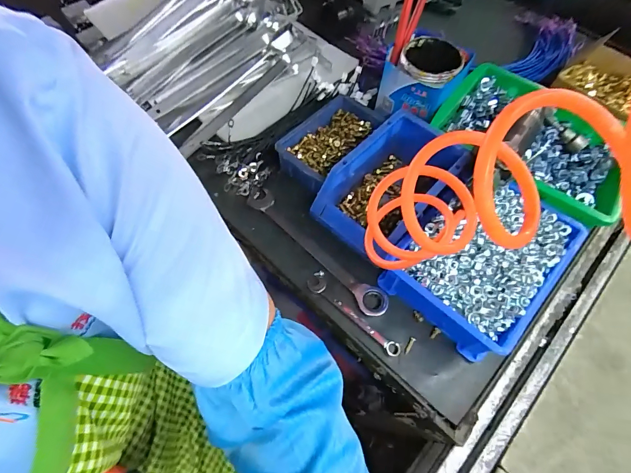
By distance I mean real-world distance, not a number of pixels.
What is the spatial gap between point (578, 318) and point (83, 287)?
1.653ft

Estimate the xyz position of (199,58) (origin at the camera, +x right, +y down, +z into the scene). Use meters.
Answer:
(-0.194, -0.297, 0.579)

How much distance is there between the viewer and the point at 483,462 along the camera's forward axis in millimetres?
333

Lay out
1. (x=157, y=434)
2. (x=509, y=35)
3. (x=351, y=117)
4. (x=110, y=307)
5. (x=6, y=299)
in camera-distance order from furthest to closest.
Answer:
(x=509, y=35), (x=351, y=117), (x=157, y=434), (x=110, y=307), (x=6, y=299)

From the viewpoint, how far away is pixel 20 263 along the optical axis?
0.14 metres

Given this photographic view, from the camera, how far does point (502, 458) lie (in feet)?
1.10

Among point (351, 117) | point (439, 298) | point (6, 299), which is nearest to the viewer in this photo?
point (6, 299)

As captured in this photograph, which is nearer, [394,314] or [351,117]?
[394,314]

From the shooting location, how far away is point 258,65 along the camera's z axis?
0.57 metres

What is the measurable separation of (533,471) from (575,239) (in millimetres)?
251

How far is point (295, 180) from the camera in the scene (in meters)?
0.48

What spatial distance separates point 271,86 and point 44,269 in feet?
1.62

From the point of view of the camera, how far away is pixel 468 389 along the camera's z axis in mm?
355

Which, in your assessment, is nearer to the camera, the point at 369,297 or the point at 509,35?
the point at 369,297

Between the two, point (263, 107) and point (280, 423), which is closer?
point (280, 423)

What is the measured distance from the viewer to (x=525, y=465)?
1.091ft

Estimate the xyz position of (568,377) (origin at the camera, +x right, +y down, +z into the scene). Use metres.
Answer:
(0.288, 0.162, 0.375)

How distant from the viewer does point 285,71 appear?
56.4 cm

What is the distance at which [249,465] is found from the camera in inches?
10.56

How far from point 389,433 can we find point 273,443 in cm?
46.6

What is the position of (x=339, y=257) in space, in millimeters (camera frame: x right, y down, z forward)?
(31, 28, 426)

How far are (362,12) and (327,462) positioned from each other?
67.3 centimetres

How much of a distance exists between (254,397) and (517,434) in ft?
0.98
